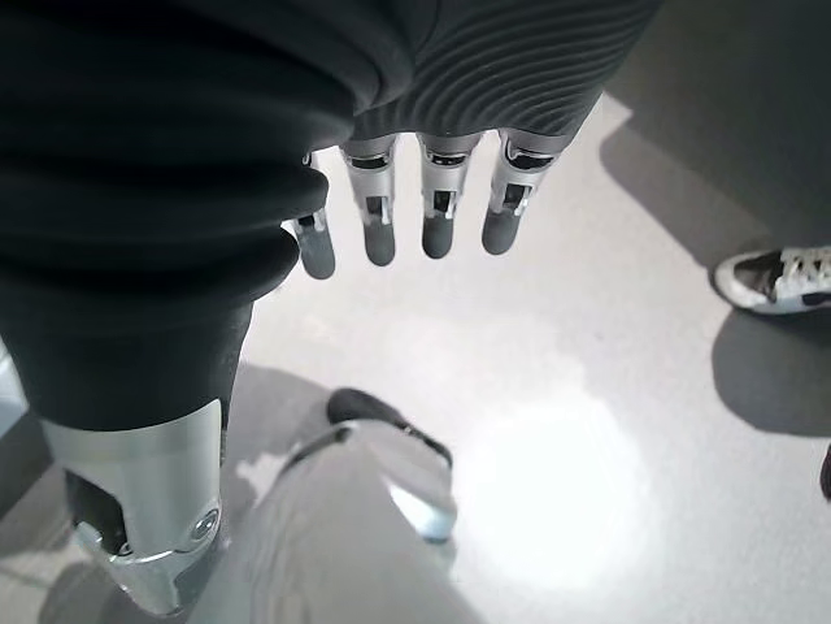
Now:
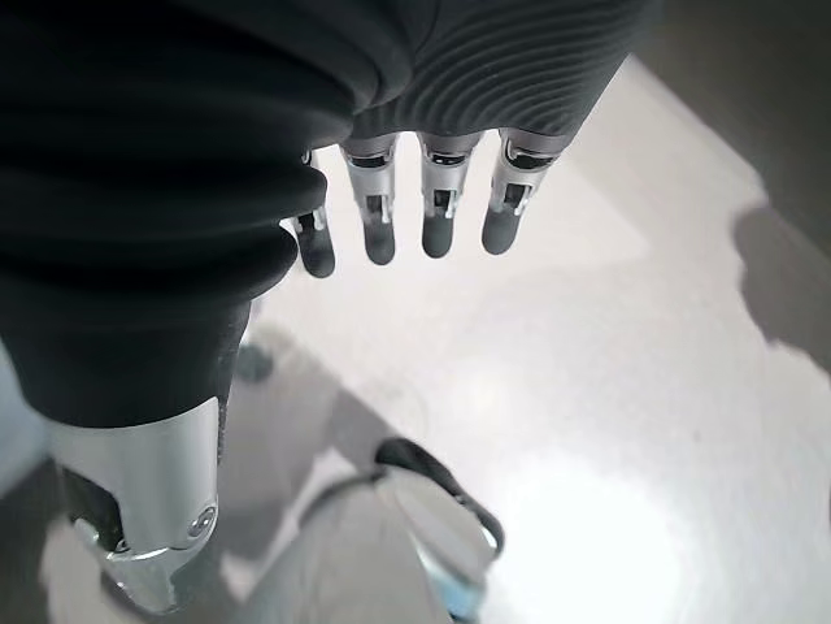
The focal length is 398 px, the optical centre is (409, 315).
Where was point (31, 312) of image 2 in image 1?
on the gripper
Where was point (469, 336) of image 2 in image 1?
[397, 287]
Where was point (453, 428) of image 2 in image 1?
[398, 373]
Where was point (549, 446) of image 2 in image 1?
[485, 369]
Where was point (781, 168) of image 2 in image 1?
[635, 93]
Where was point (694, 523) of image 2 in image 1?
[614, 406]
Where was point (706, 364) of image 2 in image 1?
[602, 271]
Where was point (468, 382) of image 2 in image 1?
[403, 330]
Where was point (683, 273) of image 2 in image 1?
[571, 197]
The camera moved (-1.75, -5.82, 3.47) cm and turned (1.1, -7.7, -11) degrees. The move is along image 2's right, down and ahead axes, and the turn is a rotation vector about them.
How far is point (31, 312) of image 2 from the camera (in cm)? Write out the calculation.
Same point in image 1: it moves with the camera, so can't triangulate
Depth by eye ≈ 4.9 cm
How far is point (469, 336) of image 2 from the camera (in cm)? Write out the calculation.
Same point in image 1: (397, 287)
Lens distortion: small
Without the rotation = (397, 287) rotated by (-1.1, 7.7, 11) degrees = (455, 298)
Shift in y = 298 − 336 = -38 px
Pixels from centre = 298 − 315 = -17 px
Depth = (focal length × move down − pixels from centre × move ahead) / shift = (398 × (-5.82) − (-17) × 3.47) / (-38) = (-2316.36 − (-58.99)) / (-38) = -2257.37 / (-38) = 59.4 cm
